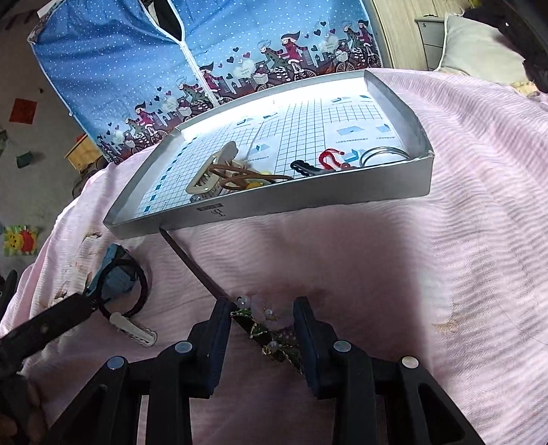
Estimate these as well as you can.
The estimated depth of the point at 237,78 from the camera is 815 mm.
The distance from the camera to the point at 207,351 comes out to 69 mm.
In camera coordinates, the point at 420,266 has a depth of 97 mm.
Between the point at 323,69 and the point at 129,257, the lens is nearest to the point at 129,257.
